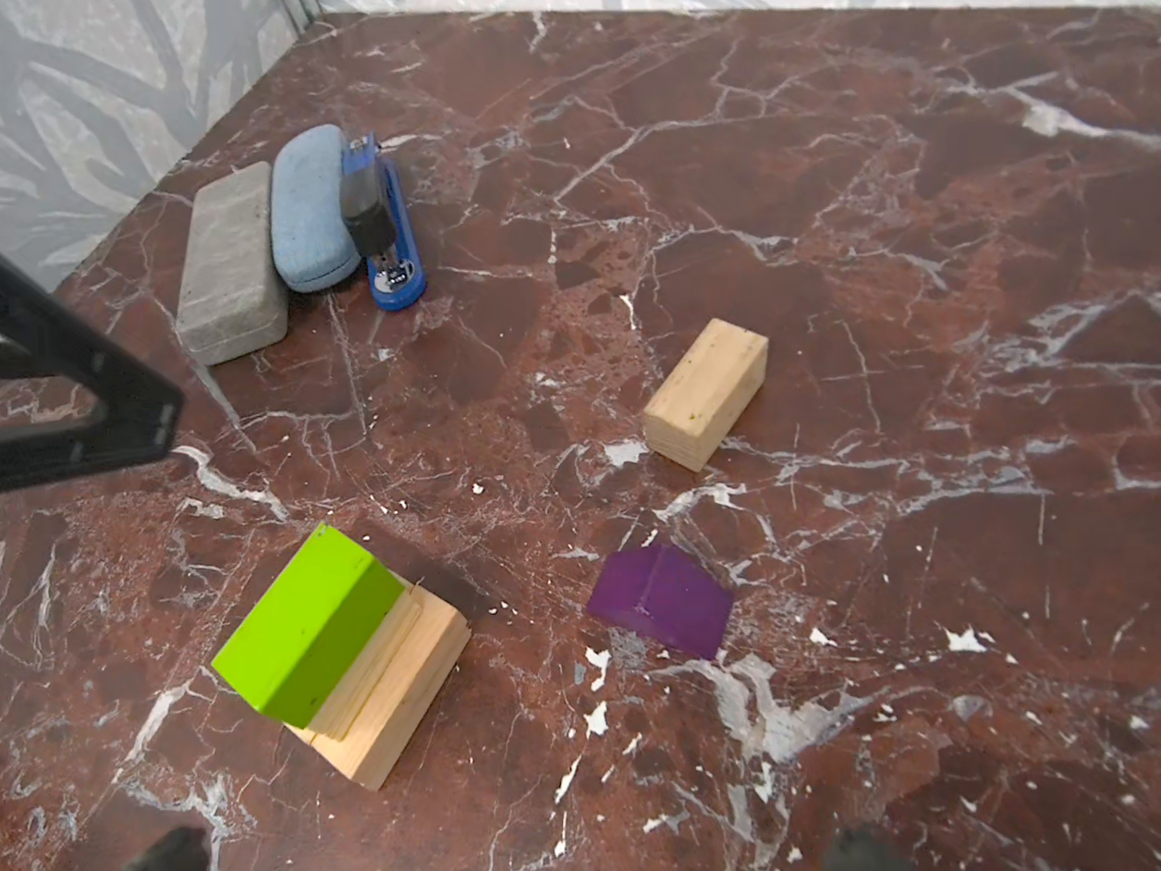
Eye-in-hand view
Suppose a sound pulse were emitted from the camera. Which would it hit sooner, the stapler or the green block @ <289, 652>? the green block
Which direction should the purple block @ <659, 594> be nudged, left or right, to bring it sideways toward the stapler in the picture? left
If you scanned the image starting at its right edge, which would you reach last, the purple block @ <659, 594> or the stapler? the stapler
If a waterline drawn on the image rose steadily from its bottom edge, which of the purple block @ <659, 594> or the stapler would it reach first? the purple block
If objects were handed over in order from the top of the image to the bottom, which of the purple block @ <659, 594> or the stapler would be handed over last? the purple block
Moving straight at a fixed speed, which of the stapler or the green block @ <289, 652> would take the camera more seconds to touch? the stapler
